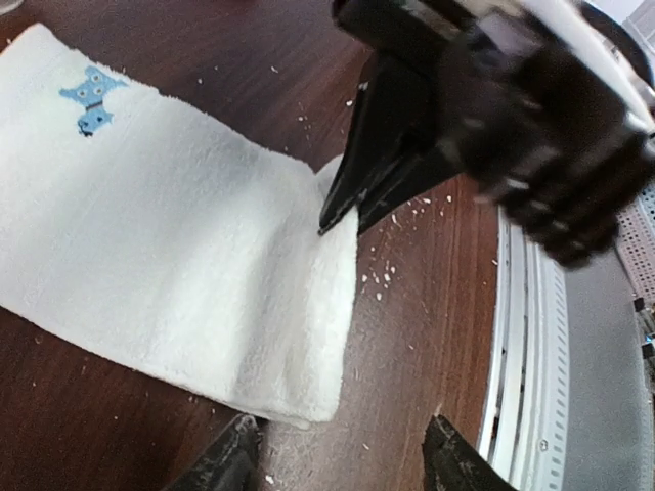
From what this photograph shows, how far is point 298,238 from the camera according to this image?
17.2 centimetres

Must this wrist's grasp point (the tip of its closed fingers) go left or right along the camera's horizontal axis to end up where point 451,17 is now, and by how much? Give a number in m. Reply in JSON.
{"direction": "right", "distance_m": 0.036}

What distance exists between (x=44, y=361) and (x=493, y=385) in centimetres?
26.1

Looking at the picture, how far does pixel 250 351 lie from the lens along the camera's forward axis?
138mm

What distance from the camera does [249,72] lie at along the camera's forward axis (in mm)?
224

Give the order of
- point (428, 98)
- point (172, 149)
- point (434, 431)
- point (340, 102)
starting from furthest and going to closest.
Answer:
1. point (340, 102)
2. point (172, 149)
3. point (428, 98)
4. point (434, 431)

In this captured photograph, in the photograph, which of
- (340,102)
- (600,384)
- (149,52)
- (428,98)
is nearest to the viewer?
(428,98)

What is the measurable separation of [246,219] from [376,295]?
0.084 m

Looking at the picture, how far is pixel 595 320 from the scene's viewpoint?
1.196 feet

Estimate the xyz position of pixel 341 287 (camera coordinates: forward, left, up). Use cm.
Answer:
(13.2, -0.2, -1.2)

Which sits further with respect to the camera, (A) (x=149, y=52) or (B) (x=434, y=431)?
(A) (x=149, y=52)

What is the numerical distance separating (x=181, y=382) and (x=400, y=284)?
0.453ft

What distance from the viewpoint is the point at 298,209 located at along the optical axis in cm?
18.9

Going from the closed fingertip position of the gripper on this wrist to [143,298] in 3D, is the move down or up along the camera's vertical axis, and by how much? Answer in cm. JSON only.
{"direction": "up", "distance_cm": 3.6}

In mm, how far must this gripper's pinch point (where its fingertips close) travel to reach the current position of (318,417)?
18

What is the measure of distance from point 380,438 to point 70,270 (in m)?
0.164

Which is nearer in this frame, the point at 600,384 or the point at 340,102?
the point at 340,102

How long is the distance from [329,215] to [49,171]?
0.443 ft

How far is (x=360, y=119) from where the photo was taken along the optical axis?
0.113m

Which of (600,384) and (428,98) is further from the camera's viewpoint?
(600,384)

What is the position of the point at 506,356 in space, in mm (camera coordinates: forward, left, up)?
(237, -131, -78)

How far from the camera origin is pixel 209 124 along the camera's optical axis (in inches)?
7.21

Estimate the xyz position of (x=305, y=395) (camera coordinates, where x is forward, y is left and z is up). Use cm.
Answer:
(11.2, 1.1, -4.8)

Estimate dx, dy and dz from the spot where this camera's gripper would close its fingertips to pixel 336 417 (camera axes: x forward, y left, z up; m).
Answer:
(0.059, 0.001, -0.024)

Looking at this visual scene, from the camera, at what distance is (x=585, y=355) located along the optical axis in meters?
0.312

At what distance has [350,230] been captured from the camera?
0.465 ft

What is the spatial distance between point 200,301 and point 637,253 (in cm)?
79.2
